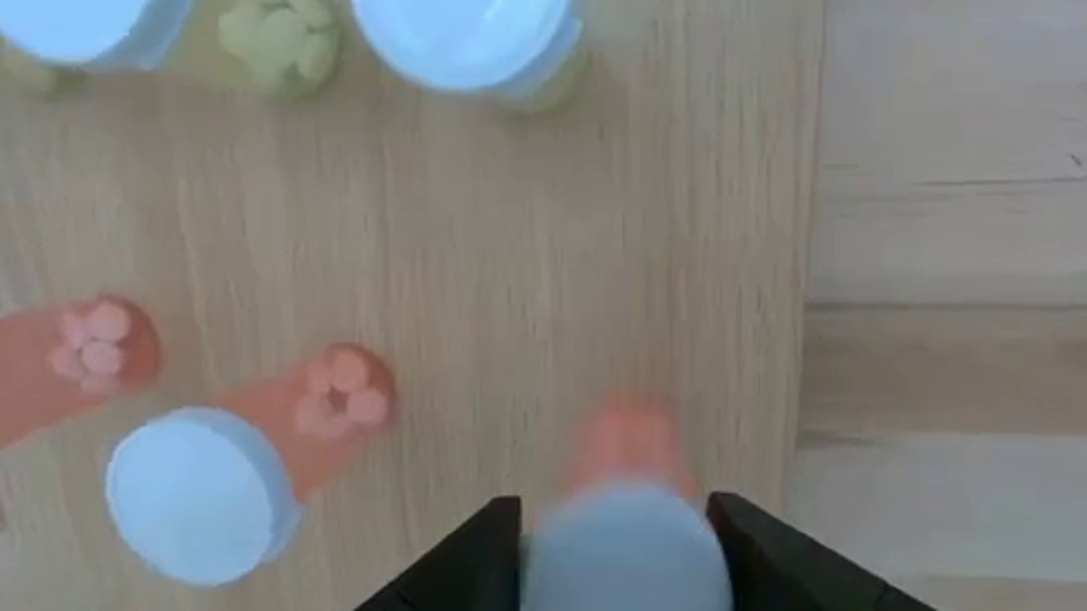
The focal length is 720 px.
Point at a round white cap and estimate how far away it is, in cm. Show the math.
Position in the image: (623, 565)
Opposite edges: (525, 586), (730, 586)
Size in the image = 730 - 525 = 205 px
Actual size ~ 2.5 cm
Depth = focal length * actual size / size in the image = 720 * 2.5 / 205 = 8.8 cm
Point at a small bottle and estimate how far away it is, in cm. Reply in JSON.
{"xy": [218, 469], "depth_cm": 9.8}
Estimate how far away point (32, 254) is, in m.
0.16
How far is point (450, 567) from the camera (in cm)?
7.9
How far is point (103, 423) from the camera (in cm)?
17.2
